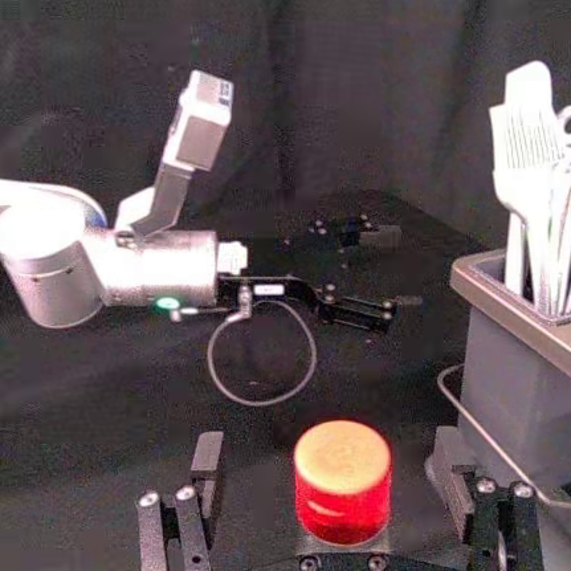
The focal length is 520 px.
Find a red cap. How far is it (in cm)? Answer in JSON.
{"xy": [343, 468], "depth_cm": 15.1}
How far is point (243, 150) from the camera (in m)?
0.80
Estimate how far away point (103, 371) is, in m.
0.47
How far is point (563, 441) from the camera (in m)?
0.28
